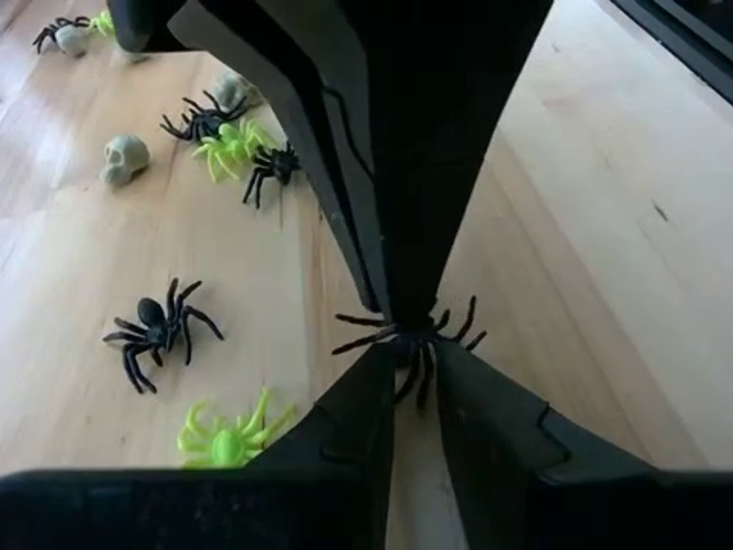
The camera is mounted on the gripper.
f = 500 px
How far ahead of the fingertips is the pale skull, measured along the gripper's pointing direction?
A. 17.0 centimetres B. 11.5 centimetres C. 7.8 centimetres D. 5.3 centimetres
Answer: C.
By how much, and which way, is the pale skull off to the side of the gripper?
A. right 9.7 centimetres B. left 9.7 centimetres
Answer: B.
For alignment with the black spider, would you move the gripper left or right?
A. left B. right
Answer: A.
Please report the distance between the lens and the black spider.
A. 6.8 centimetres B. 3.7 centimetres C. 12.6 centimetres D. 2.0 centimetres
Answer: C.
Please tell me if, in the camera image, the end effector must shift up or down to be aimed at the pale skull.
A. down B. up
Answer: B.
